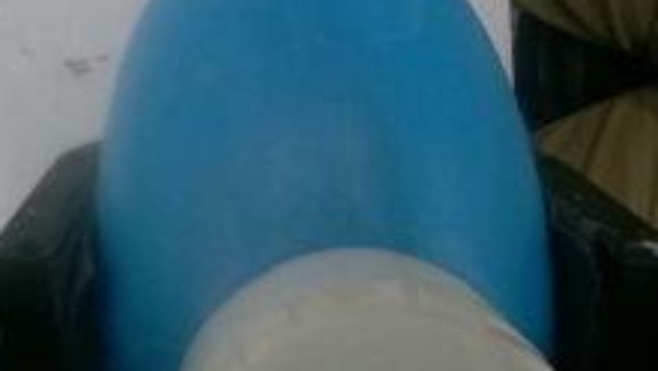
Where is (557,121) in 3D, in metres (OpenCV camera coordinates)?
(0.160, -0.047, 0.485)

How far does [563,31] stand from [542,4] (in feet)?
0.222

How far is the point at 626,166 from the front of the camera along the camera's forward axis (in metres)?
0.437

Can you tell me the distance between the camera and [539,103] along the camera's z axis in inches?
20.01

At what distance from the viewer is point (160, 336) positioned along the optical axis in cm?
7.6

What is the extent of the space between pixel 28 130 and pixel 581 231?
8.22 inches

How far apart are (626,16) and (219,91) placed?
40.2cm

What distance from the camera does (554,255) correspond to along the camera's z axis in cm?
9.1

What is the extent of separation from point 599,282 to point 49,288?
6.4 cm

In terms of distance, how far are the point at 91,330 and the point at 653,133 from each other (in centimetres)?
42.9

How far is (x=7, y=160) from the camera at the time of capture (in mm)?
236

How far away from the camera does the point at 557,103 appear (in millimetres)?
503

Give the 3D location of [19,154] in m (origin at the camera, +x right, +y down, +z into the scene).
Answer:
(-0.119, -0.012, 0.236)

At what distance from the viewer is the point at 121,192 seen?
0.083m

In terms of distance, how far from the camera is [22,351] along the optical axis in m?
0.072

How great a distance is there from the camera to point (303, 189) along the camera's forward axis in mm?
76

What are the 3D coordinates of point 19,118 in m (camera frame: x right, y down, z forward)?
(-0.118, -0.025, 0.233)
